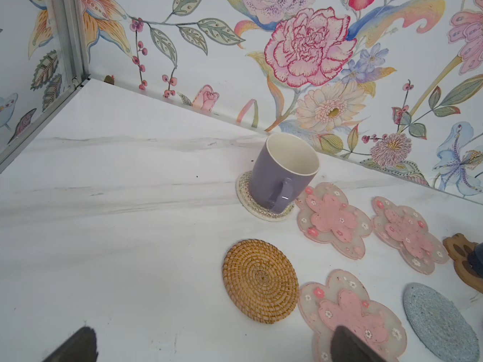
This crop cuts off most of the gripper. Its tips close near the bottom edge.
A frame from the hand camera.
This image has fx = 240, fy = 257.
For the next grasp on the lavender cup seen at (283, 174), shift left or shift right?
Right.
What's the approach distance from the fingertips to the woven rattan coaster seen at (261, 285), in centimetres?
17.9cm.
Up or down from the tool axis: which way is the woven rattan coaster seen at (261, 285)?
Down.
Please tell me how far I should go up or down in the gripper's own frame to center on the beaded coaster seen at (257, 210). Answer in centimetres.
Down by 9.9cm.
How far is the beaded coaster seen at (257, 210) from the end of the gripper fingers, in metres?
0.312m.
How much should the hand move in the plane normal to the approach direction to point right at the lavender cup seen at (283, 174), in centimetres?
Right by 9.9cm, then down by 2.8cm.
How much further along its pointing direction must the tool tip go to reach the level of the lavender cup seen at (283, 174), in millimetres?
252mm.
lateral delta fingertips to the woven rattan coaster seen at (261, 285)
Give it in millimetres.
Right by 66mm.
